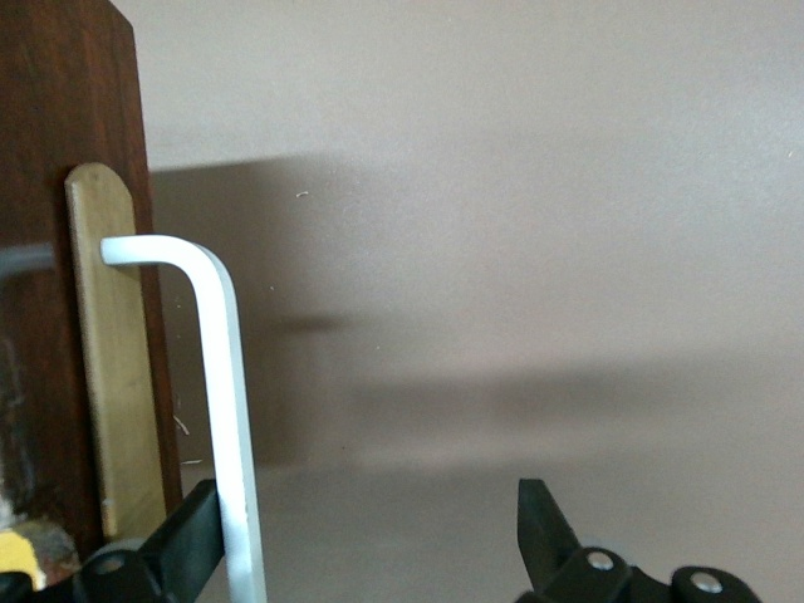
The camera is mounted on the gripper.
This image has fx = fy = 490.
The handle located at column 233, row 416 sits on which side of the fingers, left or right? left
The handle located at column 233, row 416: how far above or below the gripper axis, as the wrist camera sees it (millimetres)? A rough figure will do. up by 33
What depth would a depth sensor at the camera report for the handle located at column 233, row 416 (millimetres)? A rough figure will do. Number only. 138
